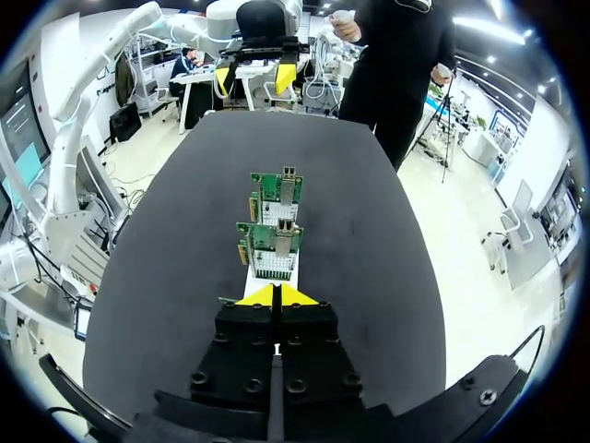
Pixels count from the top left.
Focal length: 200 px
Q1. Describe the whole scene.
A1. Two green circuit boards with metal connectors stand upright in a white holder on a dark grey table, with a black gripper with yellow tips in front of them. A second gripper with yellow tips is at the far side of the table, and a white robot arm is on the left. Behind the table, a person in black stands in a bright lab-like room while another person sits at a desk.

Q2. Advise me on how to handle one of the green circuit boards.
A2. Hold it gently by its edges and avoid touching the components or the gold contacts.

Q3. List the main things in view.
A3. Green circuit boards, white rack, dark table, black grippers with yellow tips, white robot arm, people, chairs.

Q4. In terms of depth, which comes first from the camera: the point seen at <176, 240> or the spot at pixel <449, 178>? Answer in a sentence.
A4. In the comparison between the point seen at <176, 240> and the spot at pixel <449, 178>, the closer to the camera is the point seen at <176, 240>.

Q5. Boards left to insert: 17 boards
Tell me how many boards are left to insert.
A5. There are 17 boards left to insert.

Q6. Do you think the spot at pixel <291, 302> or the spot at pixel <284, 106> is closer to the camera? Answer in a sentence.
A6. Between the spot at pixel <291, 302> and the spot at pixel <284, 106>, the one closer to the camera is the spot at pixel <291, 302>.

